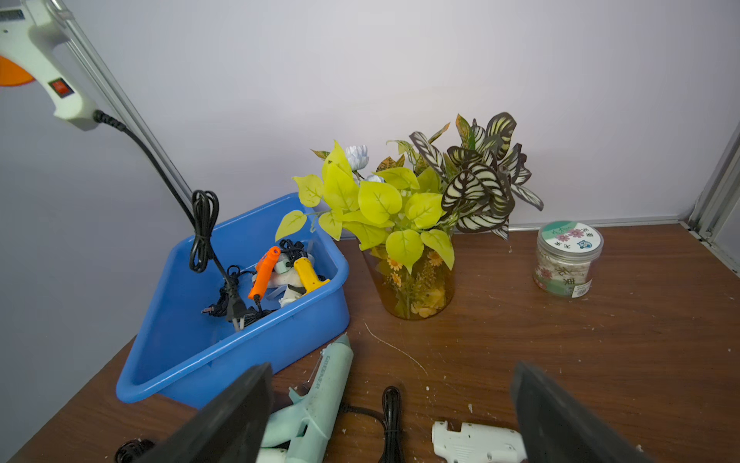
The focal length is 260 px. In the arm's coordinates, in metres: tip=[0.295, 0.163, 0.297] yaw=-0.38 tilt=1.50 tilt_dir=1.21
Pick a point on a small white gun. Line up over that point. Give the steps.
Small white gun: at (476, 442)
Spot straight below the gripper: below the image
Gap right in the image ≈ 0.036 m
Gap up in the image ≈ 0.083 m
Image right, in the arm's axes = (cos(yaw), sin(yaw)) = (cos(-0.38), sin(-0.38)) = (0.929, -0.371)
Image up, in the arm's axes = (-sin(yaw), cos(yaw)) = (0.371, 0.929)
Move = gap right · image right + gap up · image up = 0.036 · (0.929, -0.371) + 0.083 · (0.371, 0.929) = (0.064, 0.064) m
New position = tip + move = (0.295, 0.163) + (0.064, 0.064) = (0.359, 0.227) m
Length of the move = √(0.064² + 0.064²) = 0.091 m
Lined up before the move (within 0.02 m)? 0.091 ≥ 0.02, so no
